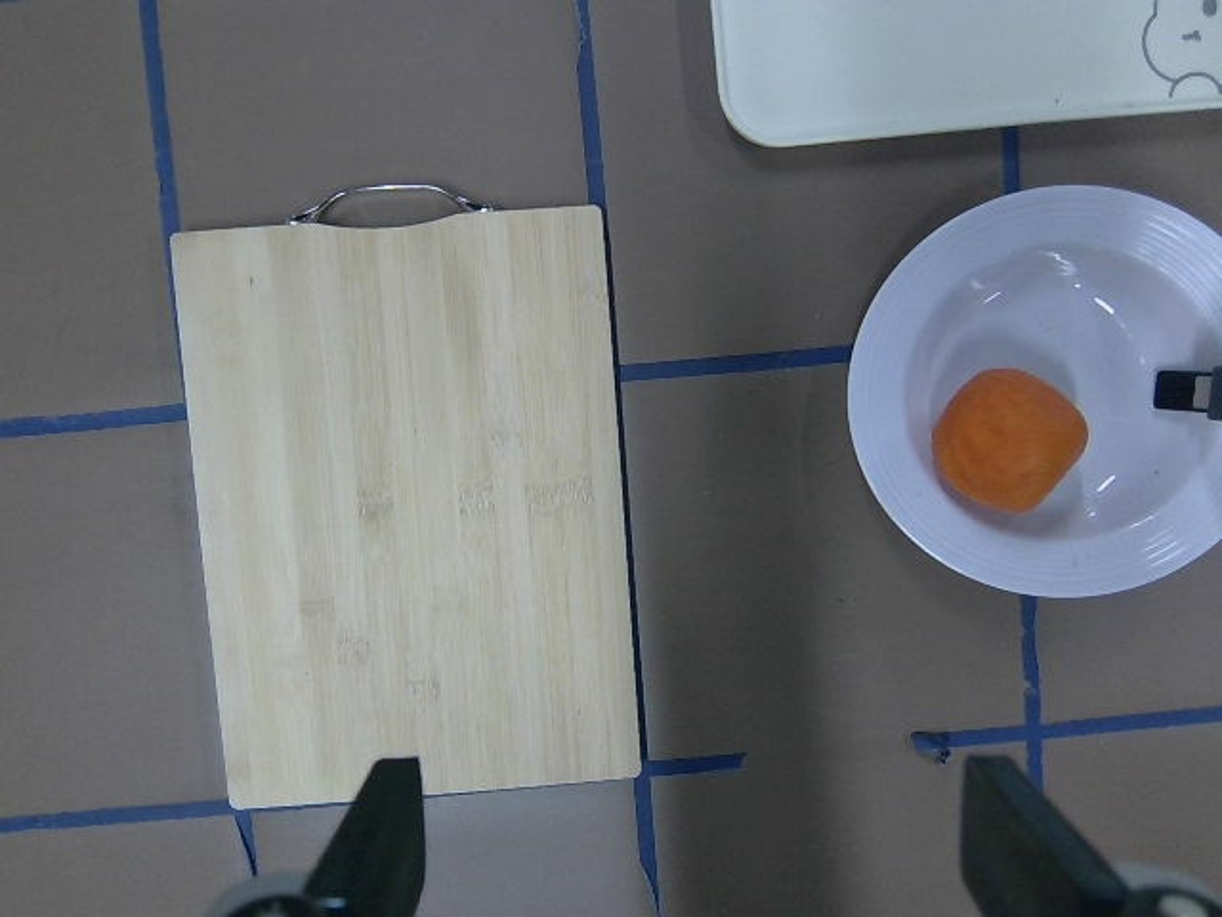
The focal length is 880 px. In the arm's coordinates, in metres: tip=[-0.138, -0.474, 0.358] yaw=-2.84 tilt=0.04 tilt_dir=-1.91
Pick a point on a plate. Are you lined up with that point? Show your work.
Plate: pixel (890, 447)
Going straight down, the gripper lands at: (624, 514)
Gap right in the image: about 0.151 m
Gap up in the image: about 0.039 m
Image right, in the arm's axes = (cos(yaw), sin(yaw)) = (cos(-2.84), sin(-2.84)) = (-0.955, -0.297)
Image up, in the arm's axes = (-sin(yaw), cos(yaw)) = (0.297, -0.955)
Move = gap right * image right + gap up * image up = 0.151 * (-0.955, -0.297) + 0.039 * (0.297, -0.955) = (-0.133, -0.082) m
Goal = tip + move = (-0.138, -0.474) + (-0.133, -0.082) = (-0.271, -0.556) m
Length of the move = sqrt((-0.133)^2 + (-0.082)^2) = 0.156 m
Lined up (within 0.02 m)? 0.156 >= 0.02, so no
